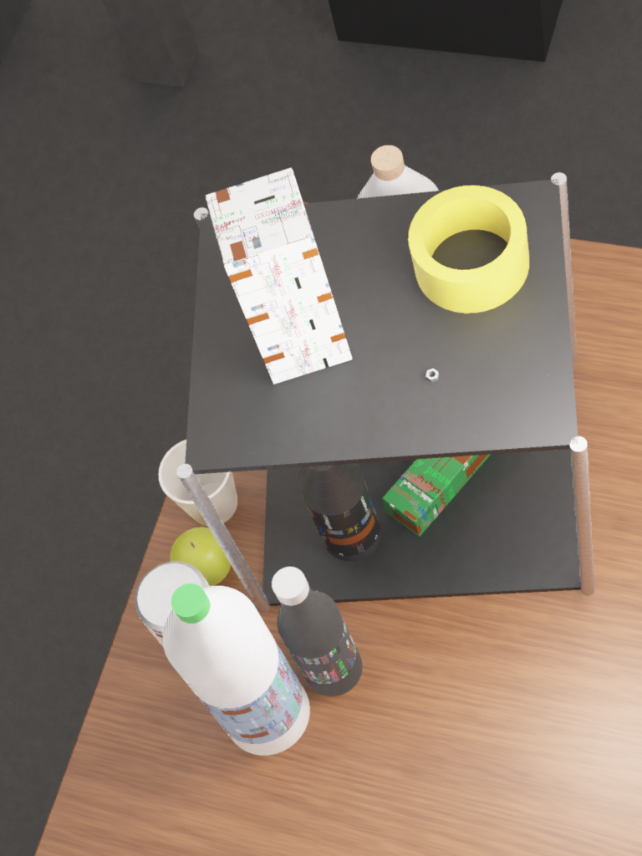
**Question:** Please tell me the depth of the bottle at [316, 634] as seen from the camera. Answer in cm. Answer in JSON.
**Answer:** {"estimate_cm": 138}

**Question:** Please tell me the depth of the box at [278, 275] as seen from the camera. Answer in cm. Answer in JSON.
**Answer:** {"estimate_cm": 118}

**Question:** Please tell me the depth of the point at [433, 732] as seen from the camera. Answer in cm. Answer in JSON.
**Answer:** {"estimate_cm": 147}

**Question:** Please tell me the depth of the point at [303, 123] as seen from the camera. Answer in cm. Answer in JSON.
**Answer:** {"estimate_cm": 276}

